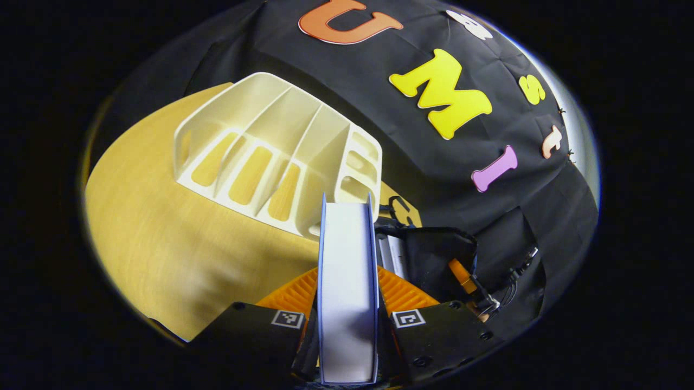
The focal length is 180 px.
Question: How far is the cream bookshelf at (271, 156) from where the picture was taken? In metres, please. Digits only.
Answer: 0.376

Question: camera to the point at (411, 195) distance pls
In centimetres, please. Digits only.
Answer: 81.4

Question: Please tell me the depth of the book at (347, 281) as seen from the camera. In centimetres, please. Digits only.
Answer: 10.2

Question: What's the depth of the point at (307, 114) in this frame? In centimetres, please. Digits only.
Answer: 32.2

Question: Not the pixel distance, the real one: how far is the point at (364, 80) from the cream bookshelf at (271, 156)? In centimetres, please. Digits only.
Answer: 40.4

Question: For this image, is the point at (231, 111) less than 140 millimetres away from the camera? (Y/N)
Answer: N

